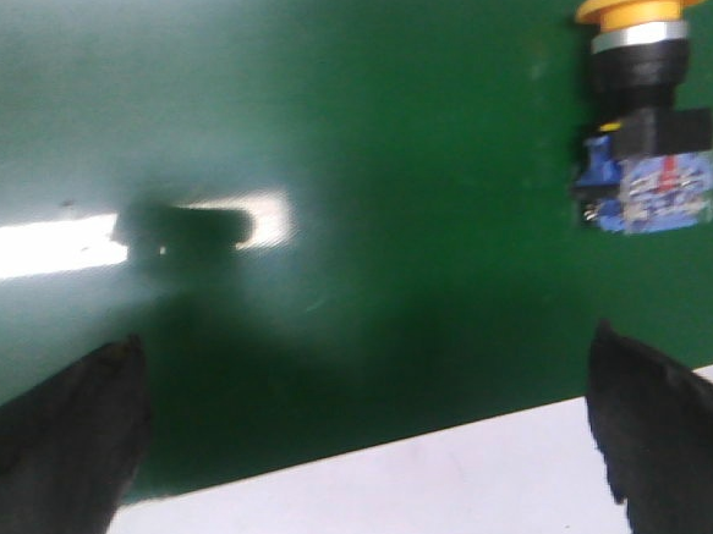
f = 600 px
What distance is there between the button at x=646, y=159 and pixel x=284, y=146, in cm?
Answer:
Looks like 11.2 centimetres.
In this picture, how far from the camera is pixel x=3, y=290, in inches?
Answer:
I'd say 6.5 inches.
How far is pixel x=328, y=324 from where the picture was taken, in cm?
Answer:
Pixel x=328, y=324 sits about 18.7 centimetres away.
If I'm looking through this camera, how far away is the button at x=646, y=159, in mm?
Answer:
186 millimetres or so.
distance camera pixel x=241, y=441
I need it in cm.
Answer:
I'd say 18.3 centimetres.
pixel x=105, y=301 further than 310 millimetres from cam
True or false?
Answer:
False
